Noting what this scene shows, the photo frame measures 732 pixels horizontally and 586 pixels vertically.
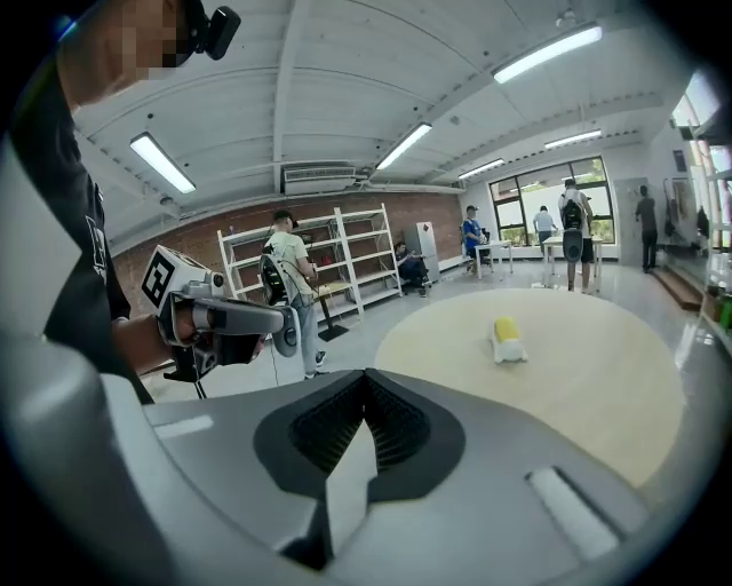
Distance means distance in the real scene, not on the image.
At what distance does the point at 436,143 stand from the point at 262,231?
3.628 metres

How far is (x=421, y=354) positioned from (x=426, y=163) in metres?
4.553

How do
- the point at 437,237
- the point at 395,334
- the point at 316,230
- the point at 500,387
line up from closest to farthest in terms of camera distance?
the point at 500,387
the point at 395,334
the point at 316,230
the point at 437,237

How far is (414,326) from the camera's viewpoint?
710mm

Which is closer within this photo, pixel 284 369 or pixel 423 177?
pixel 284 369

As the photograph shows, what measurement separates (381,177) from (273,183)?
2589 mm

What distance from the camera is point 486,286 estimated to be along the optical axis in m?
3.096

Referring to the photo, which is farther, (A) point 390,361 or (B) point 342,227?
(B) point 342,227

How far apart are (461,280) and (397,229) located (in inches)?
82.68

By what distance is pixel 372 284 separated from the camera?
4.143 metres

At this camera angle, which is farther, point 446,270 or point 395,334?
point 446,270

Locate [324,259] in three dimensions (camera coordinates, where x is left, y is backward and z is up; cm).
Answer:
(83.1, -323.1, 49.3)

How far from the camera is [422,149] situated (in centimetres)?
288.5

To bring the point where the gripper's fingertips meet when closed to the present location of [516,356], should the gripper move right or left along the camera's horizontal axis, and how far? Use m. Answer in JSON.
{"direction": "right", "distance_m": 0.397}

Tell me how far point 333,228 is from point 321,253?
592 mm

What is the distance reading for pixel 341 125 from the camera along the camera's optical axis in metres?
1.890

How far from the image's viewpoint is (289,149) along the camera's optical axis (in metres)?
2.102

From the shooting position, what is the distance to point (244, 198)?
2926mm

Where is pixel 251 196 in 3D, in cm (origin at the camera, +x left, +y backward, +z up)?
(242.4, -296.1, 184.4)

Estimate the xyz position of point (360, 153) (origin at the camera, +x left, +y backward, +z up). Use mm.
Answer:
(125, -2756, 2432)

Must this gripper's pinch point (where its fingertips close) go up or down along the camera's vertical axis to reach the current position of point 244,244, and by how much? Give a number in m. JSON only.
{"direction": "up", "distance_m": 0.832}

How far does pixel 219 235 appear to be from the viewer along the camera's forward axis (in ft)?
7.079

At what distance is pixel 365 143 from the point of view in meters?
2.464

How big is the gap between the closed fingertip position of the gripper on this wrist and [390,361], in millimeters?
468

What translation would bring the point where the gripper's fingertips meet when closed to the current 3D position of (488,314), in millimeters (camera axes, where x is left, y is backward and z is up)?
(-524, -537, -72)

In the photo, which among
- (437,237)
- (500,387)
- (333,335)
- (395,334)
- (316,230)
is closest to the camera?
(500,387)

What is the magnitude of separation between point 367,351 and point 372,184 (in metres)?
3.443
